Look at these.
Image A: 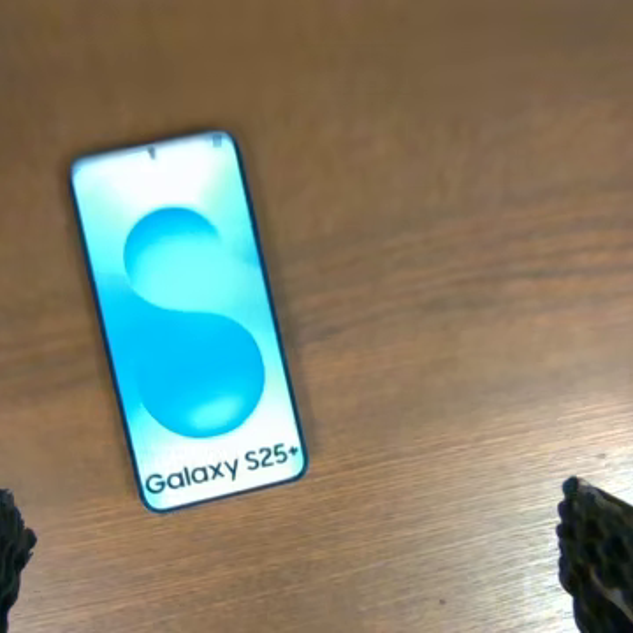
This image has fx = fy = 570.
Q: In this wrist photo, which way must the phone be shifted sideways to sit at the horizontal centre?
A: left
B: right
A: B
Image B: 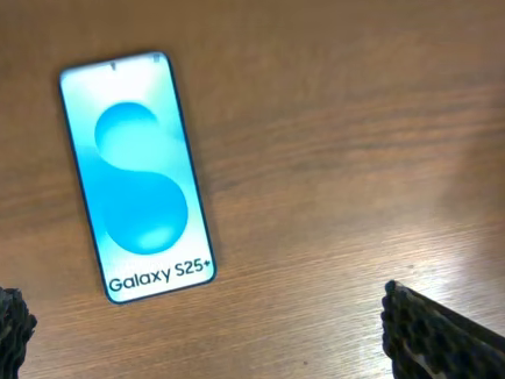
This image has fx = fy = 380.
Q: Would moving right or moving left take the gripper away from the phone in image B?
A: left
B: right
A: B
